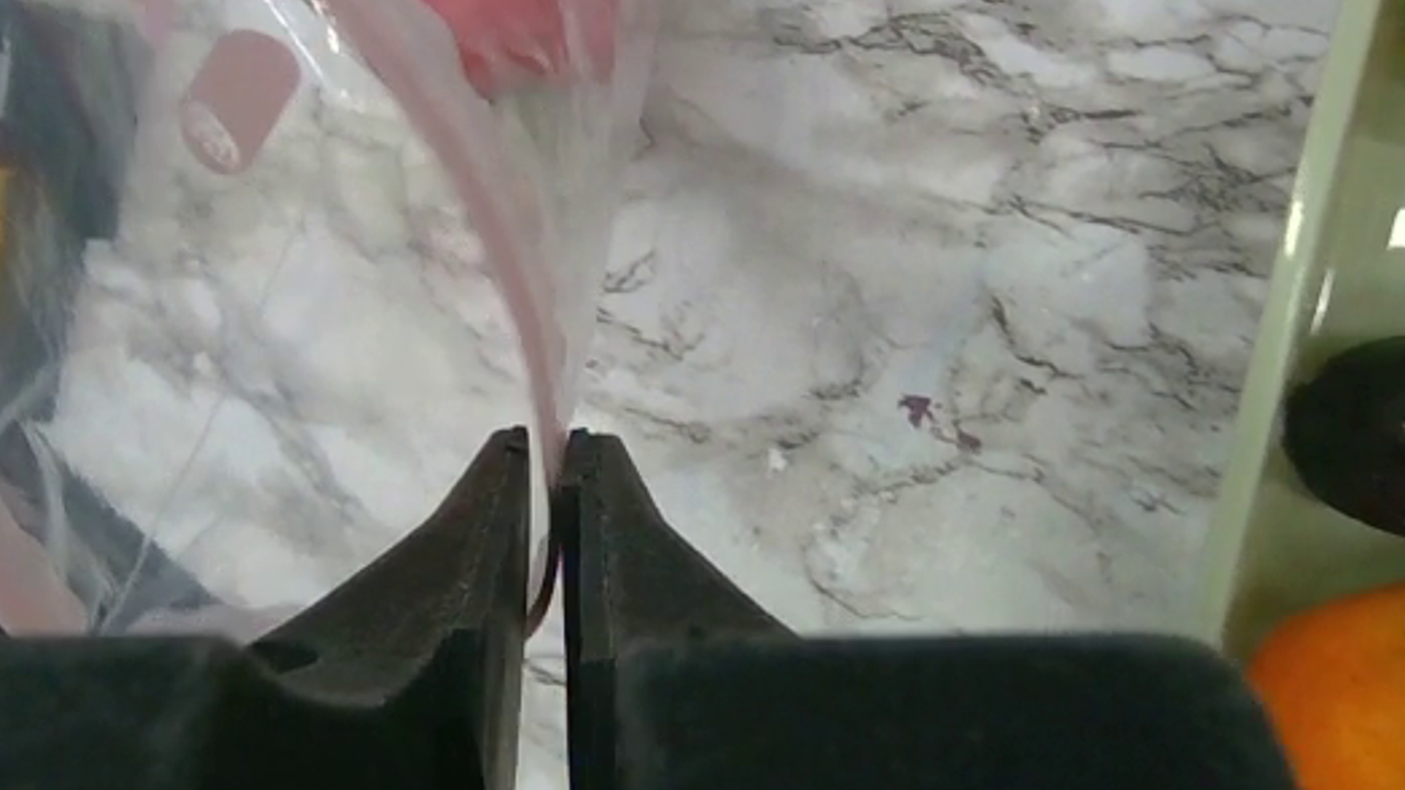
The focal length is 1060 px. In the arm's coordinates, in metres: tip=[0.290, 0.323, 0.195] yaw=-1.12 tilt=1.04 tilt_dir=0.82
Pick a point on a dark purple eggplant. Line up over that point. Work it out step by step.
Dark purple eggplant: at (1368, 428)
Spot straight below the gripper: (914, 424)
Error right in the picture ≈ 0.104 m
Error up in the picture ≈ 0.001 m
Picture right, in the arm's axes = (cos(yaw), sin(yaw)) = (cos(-1.12), sin(-1.12)) = (0.436, -0.900)
Picture up, in the arm's axes = (-sin(yaw), cos(yaw)) = (0.900, 0.436)
Move = error right * picture right + error up * picture up = 0.104 * (0.436, -0.900) + 0.001 * (0.900, 0.436) = (0.046, -0.093) m
Target = tip + move = (0.290, 0.323) + (0.046, -0.093) = (0.336, 0.230) m
Distance to move = sqrt(0.046^2 + (-0.093)^2) = 0.104 m
Lined up before the move (within 0.02 m)? 0.104 >= 0.02, so no
